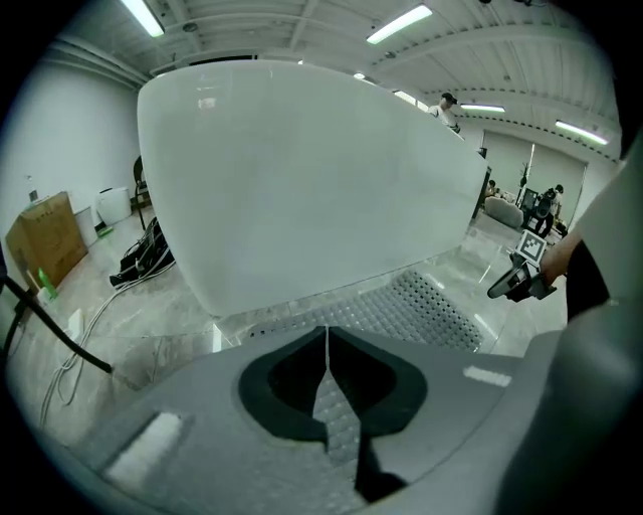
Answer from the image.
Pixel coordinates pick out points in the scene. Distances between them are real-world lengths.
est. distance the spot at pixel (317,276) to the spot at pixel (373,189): 28.7 centimetres
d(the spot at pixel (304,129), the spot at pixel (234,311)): 48.5 centimetres
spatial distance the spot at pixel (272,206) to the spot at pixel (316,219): 10.7 centimetres
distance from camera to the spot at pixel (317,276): 44.6 centimetres
